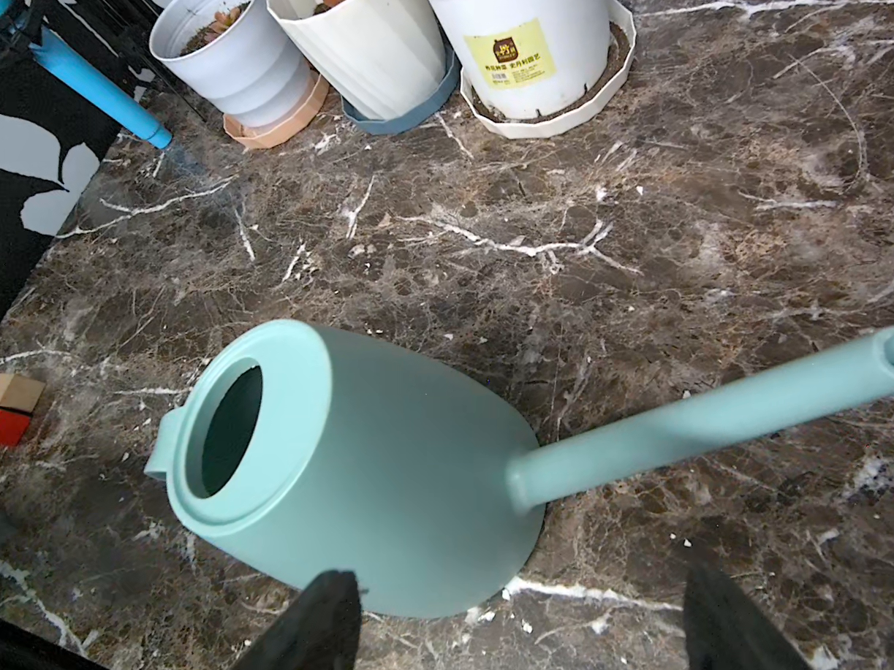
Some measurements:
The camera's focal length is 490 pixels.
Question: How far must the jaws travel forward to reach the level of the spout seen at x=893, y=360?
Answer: 3.9 centimetres

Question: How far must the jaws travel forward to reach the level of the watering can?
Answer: 7.3 centimetres

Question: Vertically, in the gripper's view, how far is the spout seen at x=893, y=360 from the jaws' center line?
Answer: up: 2.4 centimetres

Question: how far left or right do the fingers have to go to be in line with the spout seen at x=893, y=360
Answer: right: 9.1 centimetres

